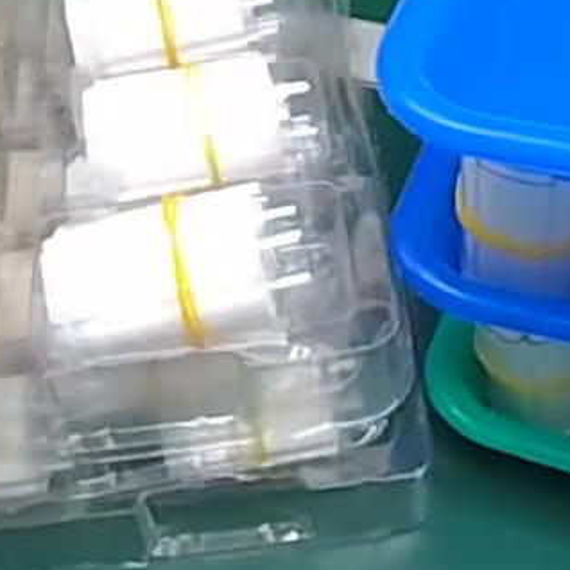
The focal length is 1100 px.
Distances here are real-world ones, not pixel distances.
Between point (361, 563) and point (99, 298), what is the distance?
224mm

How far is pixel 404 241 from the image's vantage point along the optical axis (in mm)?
310

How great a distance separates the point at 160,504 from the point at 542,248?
14.0 cm

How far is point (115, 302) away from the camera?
0.281 m

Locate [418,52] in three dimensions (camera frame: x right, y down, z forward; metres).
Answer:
(0.031, -0.054, 0.251)

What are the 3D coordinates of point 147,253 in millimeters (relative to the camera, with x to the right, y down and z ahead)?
(-36, -8, 289)

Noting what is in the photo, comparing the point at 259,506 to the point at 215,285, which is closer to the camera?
the point at 215,285

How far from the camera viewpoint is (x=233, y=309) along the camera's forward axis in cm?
27.9

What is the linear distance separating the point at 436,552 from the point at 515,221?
0.197 metres

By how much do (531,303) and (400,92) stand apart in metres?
0.088

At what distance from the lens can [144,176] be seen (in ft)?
1.023

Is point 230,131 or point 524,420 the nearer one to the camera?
point 230,131

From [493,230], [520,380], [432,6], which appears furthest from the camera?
[520,380]

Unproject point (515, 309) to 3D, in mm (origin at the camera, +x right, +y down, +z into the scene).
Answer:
(64, 7, 307)

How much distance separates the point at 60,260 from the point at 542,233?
0.126 m

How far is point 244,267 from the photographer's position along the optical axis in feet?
0.918

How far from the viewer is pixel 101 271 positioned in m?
0.284

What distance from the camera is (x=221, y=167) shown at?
30.9cm

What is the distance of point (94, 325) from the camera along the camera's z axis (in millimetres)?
278

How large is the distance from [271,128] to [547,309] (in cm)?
9.3

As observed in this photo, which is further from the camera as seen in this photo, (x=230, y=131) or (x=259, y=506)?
(x=259, y=506)

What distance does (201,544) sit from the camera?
1.152 feet

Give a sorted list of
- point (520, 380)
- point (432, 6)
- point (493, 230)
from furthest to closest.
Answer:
1. point (520, 380)
2. point (493, 230)
3. point (432, 6)
